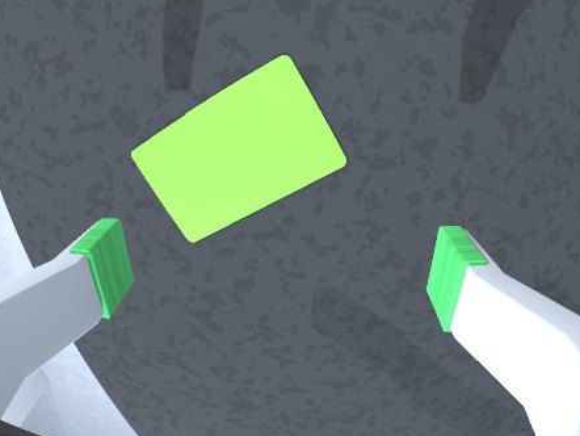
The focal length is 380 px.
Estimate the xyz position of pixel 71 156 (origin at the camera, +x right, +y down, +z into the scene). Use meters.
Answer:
(-0.111, -0.030, 0.168)

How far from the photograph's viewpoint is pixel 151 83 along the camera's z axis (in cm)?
15.1

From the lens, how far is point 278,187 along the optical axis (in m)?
0.167

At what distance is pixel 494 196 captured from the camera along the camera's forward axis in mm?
162

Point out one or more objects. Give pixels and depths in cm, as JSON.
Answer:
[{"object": "card", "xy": [239, 150], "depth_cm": 16.1}]

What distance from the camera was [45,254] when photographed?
19.5cm

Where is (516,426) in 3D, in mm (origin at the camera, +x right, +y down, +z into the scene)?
(187, 176, 242)

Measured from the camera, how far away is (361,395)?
0.224m

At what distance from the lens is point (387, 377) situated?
0.707ft

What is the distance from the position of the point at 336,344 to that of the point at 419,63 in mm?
152

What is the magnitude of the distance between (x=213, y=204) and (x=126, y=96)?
6.5cm

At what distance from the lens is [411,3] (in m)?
0.130

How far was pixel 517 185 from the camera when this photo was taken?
0.159 metres
